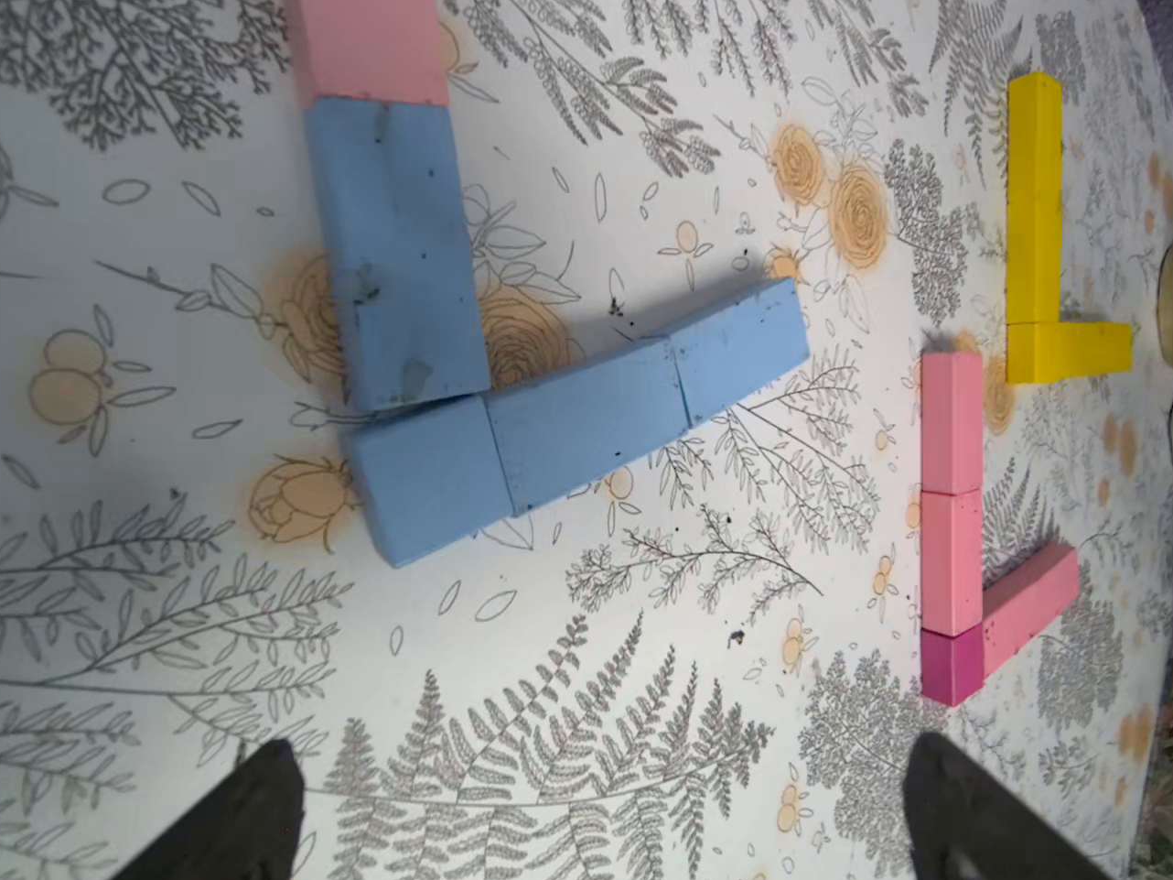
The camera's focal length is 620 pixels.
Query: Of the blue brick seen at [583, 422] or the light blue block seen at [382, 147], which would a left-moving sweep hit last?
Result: the light blue block
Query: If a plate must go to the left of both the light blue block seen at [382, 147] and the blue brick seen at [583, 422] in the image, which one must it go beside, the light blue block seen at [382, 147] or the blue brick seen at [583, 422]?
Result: the light blue block
